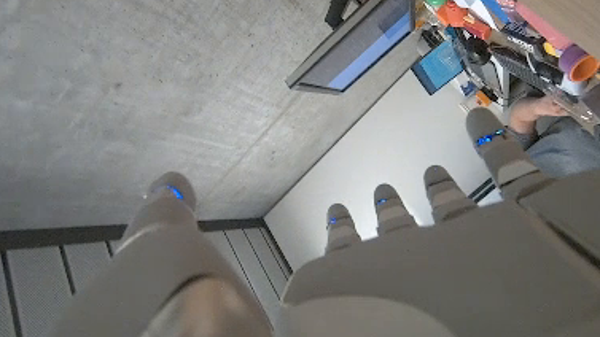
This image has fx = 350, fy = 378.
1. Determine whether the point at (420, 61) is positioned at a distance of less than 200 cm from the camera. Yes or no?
yes
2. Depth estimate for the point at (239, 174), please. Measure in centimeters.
206.2 cm
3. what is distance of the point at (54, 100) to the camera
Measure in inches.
41.7 in
